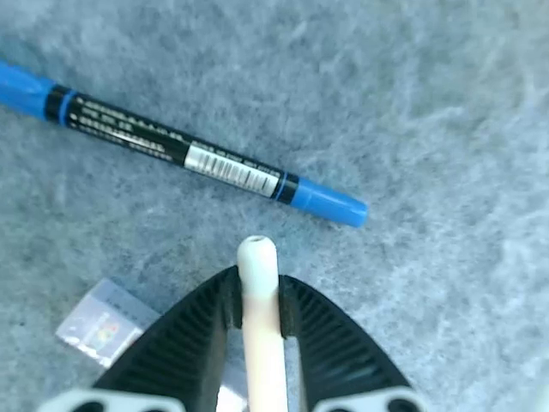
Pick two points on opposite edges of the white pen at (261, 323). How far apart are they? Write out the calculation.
Physical span ≈ 1.2 cm
Opposite edges: (242, 325), (280, 322)
Span in pixels = √((280 − 242)² + (325 − 322)²) = 38 px
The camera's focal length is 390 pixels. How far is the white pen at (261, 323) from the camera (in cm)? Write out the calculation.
Distance from the camera = focal length × physical span / span in pixels = 390 × 1.2 / 38 = 12.3 cm
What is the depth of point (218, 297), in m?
0.109
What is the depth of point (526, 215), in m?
0.144
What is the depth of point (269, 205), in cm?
12.9
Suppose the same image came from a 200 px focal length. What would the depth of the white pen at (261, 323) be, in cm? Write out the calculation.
Distance from the camera = focal length × physical span / span in pixels = 200 × 1.2 / 38 = 6.3 cm
